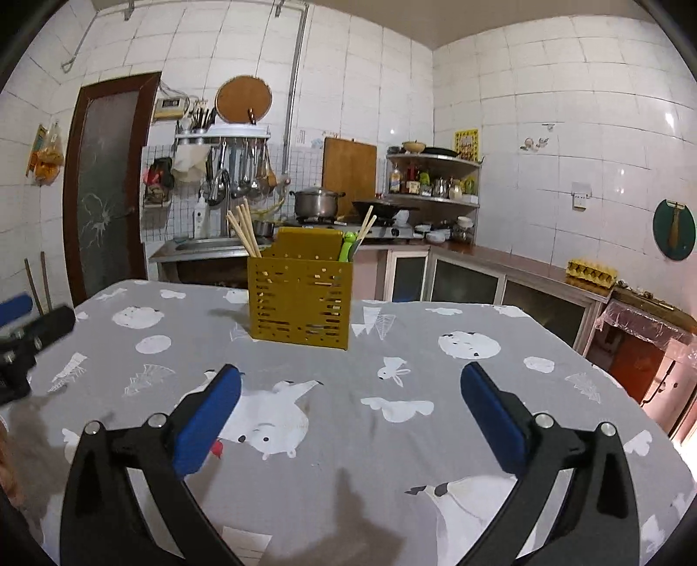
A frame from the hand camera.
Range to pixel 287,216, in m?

1.684 m

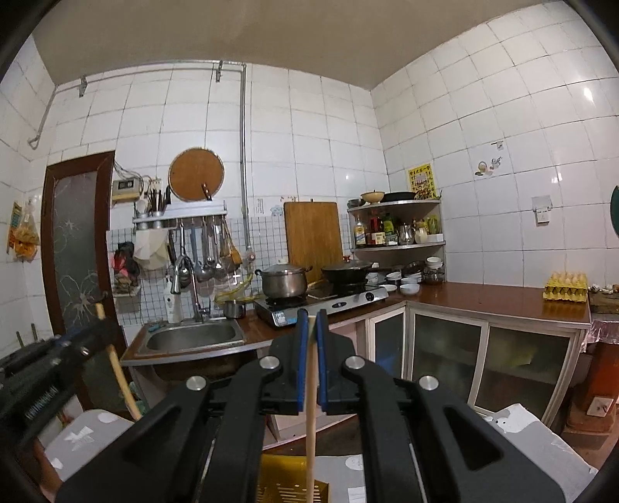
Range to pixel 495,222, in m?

1.247 m

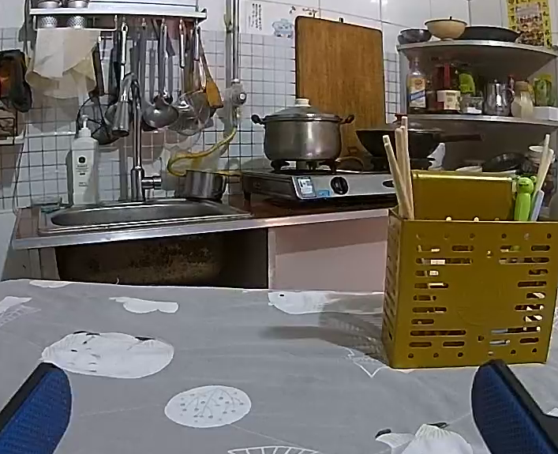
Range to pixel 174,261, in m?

1.189 m

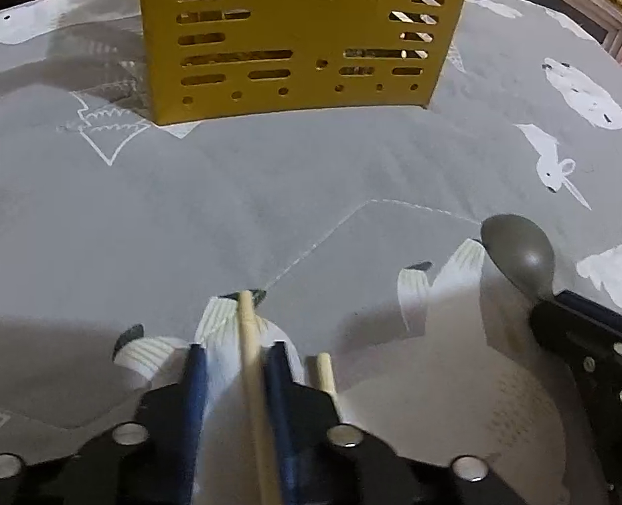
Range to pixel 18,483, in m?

0.052 m

